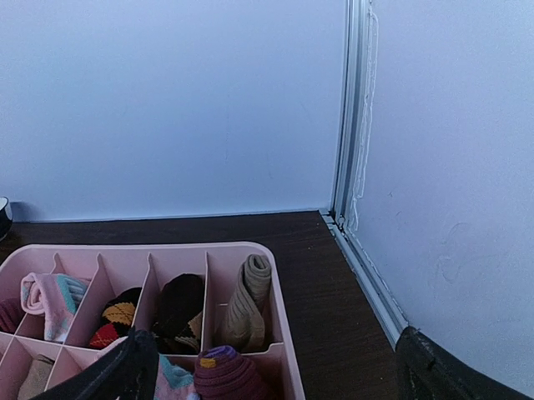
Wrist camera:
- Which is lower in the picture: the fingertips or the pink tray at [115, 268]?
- the fingertips
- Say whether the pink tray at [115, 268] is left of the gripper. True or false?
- true
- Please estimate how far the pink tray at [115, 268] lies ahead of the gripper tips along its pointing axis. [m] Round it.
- 0.15 metres
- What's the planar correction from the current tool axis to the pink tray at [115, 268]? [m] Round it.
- 0.17 metres to the left, then 0.09 metres down
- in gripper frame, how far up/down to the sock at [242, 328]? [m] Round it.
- 0.10 metres down
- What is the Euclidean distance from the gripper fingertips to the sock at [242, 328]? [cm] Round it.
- 14 centimetres
